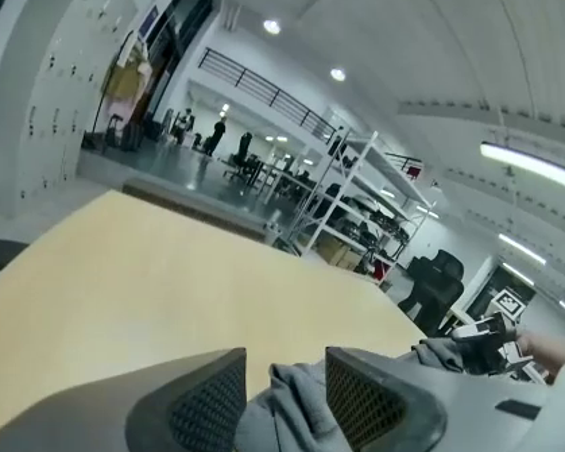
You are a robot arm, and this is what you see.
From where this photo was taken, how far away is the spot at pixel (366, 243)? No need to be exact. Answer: 299 centimetres.
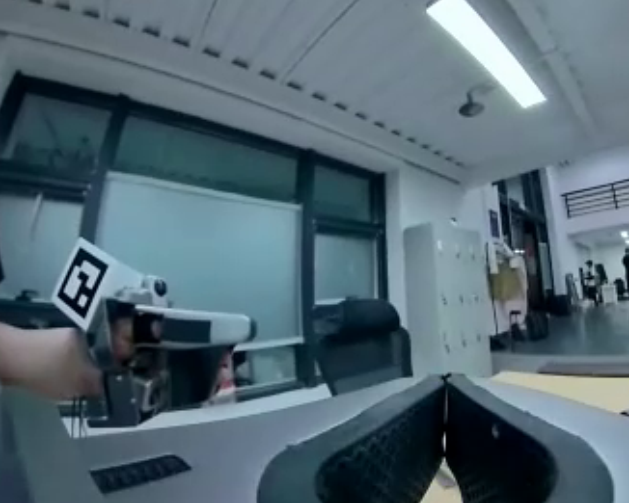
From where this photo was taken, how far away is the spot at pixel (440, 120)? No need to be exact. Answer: 256 centimetres.
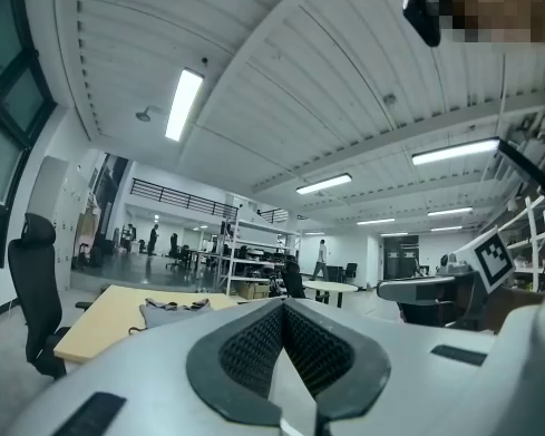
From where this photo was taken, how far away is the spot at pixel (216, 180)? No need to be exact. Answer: 380 centimetres.
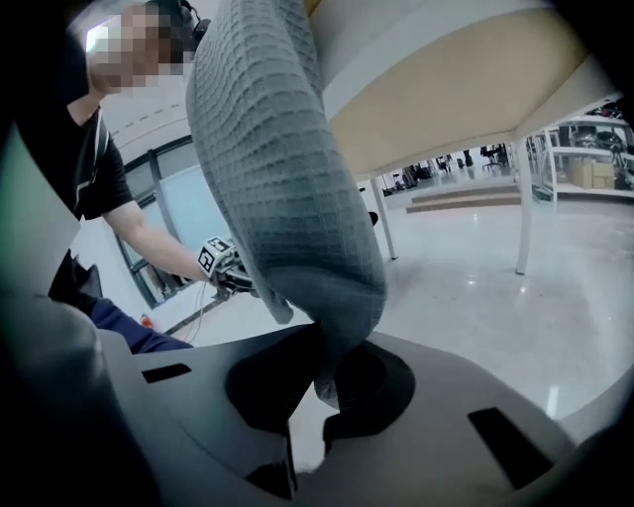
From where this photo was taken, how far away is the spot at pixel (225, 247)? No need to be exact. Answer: 34 centimetres.
